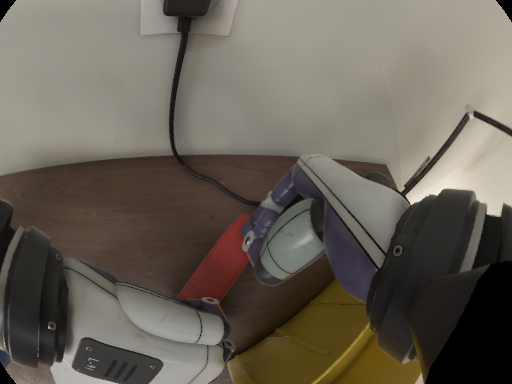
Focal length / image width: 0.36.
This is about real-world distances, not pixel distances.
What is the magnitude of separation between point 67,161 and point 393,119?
587 mm

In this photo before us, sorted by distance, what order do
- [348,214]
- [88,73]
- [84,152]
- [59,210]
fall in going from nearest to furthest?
[348,214] < [88,73] < [59,210] < [84,152]

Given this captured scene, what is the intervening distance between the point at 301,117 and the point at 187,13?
0.199 meters

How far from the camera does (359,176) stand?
8.2 cm

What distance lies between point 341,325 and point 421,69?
0.353 m

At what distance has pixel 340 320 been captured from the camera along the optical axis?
126 millimetres

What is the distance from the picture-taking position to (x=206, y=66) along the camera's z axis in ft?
0.497

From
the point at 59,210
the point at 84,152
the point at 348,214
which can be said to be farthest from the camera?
the point at 84,152

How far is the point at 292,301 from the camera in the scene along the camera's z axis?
208 mm

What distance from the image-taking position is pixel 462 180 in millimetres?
903

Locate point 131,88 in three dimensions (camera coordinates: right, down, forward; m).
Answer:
(-0.133, -0.111, 0.145)

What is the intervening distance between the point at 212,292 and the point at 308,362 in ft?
0.334

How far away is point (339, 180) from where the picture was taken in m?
0.079

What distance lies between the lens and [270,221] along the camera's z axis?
13.3cm

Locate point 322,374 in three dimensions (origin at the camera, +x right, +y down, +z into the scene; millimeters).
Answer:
(43, 118, 72)

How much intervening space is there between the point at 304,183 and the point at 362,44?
191 mm

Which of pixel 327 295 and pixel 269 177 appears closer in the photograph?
pixel 327 295

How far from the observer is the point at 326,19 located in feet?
0.377

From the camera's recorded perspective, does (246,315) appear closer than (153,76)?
No

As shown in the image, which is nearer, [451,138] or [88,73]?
[88,73]

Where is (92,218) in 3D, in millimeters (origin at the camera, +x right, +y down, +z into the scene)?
(-220, 36, 179)

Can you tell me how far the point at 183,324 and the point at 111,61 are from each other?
0.726ft

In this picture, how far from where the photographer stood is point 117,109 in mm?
161
